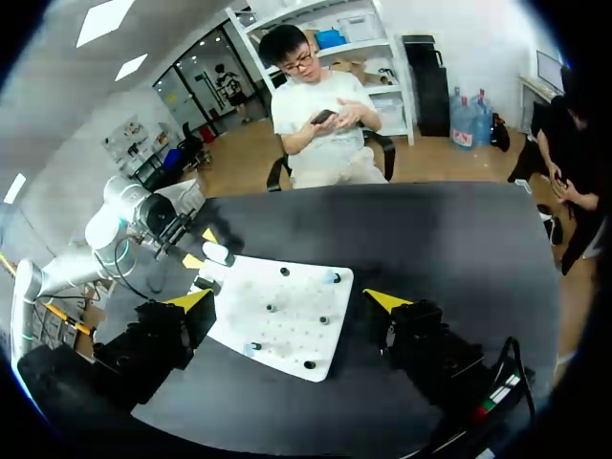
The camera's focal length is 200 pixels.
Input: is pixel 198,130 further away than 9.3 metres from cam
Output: No.
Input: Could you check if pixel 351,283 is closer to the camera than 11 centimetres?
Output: No.
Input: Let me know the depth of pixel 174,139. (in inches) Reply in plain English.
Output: Along the camera's viewing axis, pixel 174,139 is 155.7 inches out.
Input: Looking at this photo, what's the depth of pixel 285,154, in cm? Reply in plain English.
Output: In this image, the depth of pixel 285,154 is roughly 102.2 centimetres.
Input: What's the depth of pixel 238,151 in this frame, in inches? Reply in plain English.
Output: In camera coordinates, pixel 238,151 has a depth of 114.9 inches.
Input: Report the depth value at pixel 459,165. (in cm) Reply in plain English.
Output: Pixel 459,165 is at a depth of 117.9 centimetres.
